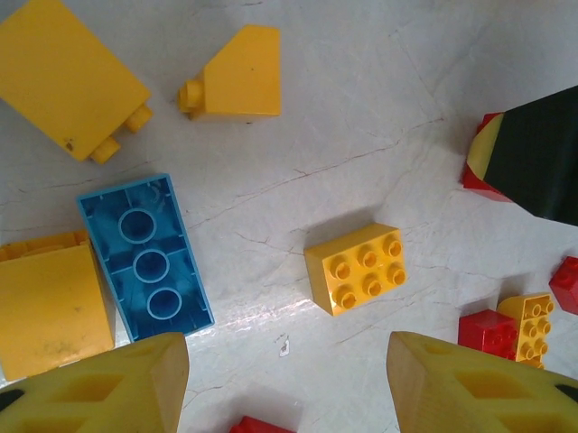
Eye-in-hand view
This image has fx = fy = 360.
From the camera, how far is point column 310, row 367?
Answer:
Roughly 0.20 m from the viewpoint.
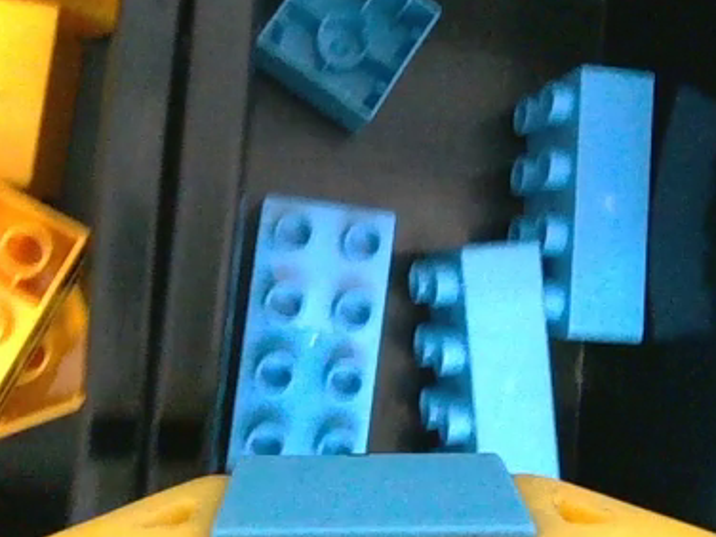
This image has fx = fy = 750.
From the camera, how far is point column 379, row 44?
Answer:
Roughly 0.18 m from the viewpoint.
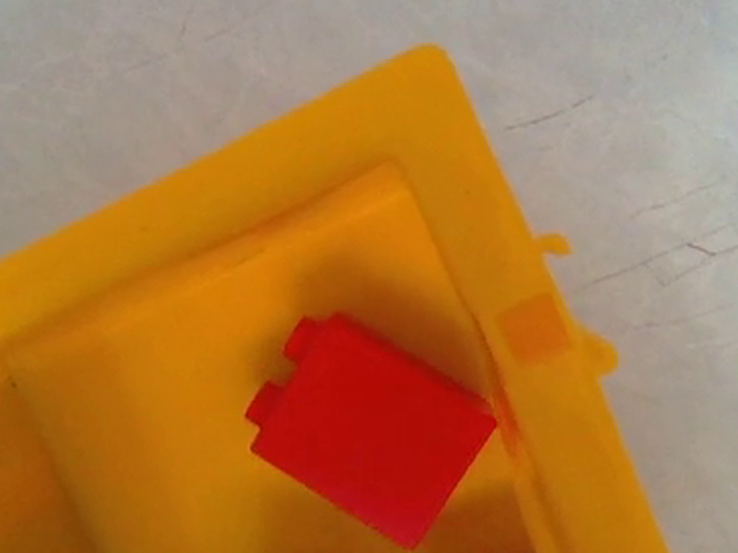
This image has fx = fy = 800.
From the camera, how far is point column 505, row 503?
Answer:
Roughly 0.17 m from the viewpoint.
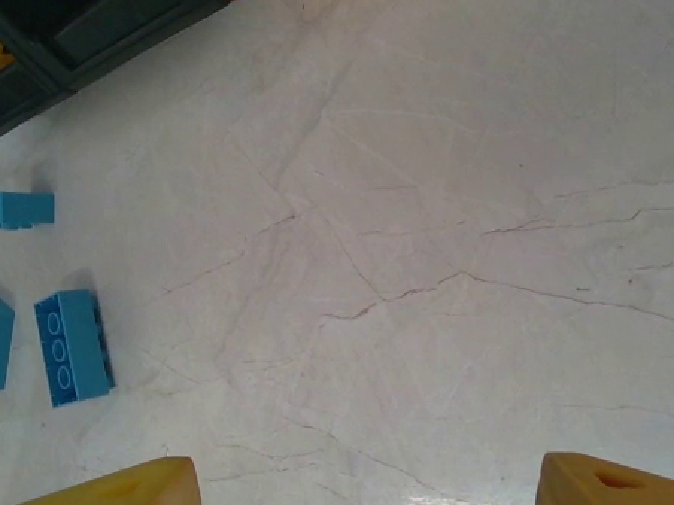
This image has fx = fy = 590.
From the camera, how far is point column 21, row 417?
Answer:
Roughly 0.42 m from the viewpoint.
